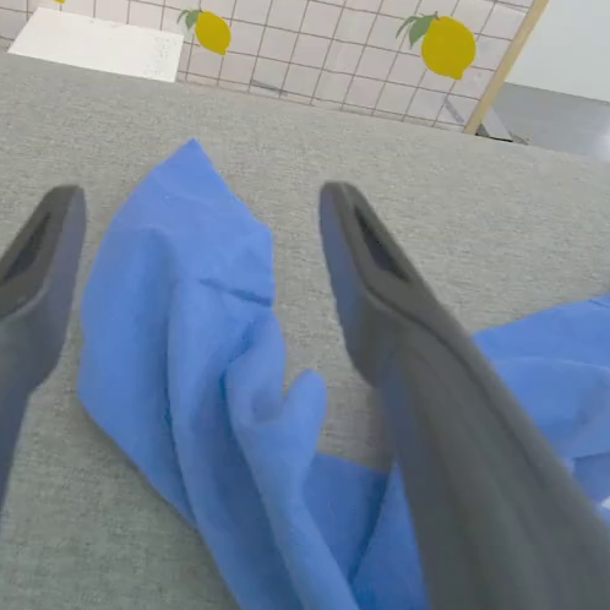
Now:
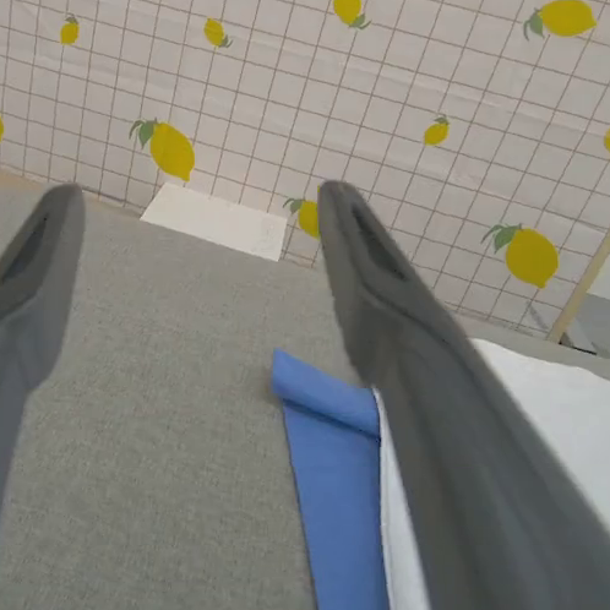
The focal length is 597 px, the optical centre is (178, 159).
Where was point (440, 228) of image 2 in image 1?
[351, 26]
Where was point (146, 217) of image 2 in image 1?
[16, 48]
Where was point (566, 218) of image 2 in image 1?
[485, 0]
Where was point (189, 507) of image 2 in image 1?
out of view
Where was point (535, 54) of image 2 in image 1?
out of view
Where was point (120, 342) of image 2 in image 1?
out of view
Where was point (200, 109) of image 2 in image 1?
out of view
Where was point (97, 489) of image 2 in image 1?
out of view
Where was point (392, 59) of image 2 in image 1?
out of view
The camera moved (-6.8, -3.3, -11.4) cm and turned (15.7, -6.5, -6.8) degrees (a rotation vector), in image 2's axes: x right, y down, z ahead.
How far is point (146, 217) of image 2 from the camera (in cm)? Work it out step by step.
Match in image 1: (16, 48)
Lens distortion: small
Corrected for the turn = (16, 48) rotated by (-15.7, 6.5, 6.8) degrees = (93, 200)
Parallax in x = 93 - 146 = -53 px
Pixels from centre = 93 - 178 = -85 px
Depth = (focal length × move right - pixels from centre × move ahead) / parallax = (597 × (-6.8) - (-85) × (-11.4)) / (-53) = (-4059.6 - 969) / (-53) = -5028.6 / (-53) = 94.9 cm
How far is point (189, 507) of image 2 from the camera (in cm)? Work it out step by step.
Match in image 1: out of view, so can't triangulate
Depth ≈ 27.2 cm
